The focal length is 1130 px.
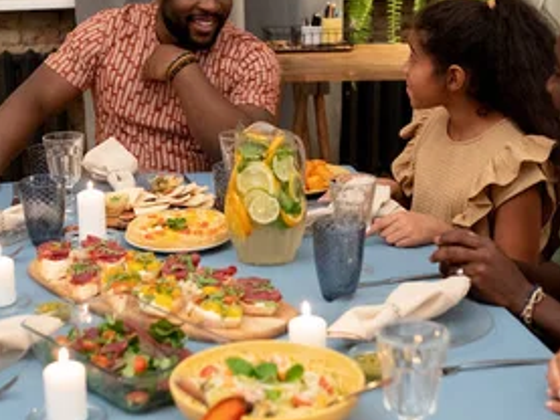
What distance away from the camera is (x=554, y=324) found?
183 cm

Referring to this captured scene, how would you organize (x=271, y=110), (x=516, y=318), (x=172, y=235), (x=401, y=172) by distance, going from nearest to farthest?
1. (x=516, y=318)
2. (x=172, y=235)
3. (x=401, y=172)
4. (x=271, y=110)

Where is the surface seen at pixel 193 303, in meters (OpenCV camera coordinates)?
(-0.13, 0.14, 1.72)

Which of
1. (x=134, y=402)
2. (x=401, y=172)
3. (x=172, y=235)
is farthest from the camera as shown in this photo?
(x=401, y=172)

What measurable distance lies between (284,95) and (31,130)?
1.39m

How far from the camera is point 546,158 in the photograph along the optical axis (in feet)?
7.30

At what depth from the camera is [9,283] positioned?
1.83 m

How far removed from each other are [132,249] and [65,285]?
27 centimetres

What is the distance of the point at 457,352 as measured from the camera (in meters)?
1.63

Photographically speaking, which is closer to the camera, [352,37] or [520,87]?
[520,87]

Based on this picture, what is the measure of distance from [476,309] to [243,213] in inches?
17.6

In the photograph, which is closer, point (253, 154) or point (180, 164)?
point (253, 154)

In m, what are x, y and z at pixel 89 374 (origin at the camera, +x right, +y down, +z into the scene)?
(-0.25, 0.22, 1.48)

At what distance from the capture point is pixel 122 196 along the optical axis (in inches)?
92.5

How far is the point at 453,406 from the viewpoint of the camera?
1.45 m

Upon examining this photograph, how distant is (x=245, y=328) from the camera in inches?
66.7

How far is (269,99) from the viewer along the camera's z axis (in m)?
3.12

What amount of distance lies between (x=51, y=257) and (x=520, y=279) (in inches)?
31.1

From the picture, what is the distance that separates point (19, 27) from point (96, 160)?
1.96 m

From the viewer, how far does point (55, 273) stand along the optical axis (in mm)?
1917

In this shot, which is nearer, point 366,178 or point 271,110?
point 366,178

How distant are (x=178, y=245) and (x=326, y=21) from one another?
211 cm

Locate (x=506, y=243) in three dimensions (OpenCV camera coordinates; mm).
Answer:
(443, 65, 2236)
